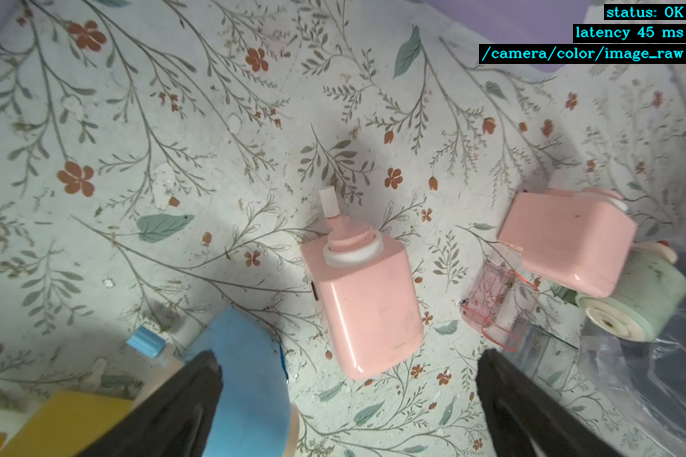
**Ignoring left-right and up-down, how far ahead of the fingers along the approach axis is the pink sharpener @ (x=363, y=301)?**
The pink sharpener @ (x=363, y=301): 0.045 m.

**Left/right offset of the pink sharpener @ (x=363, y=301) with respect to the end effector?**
0.004 m to the right, roughly.

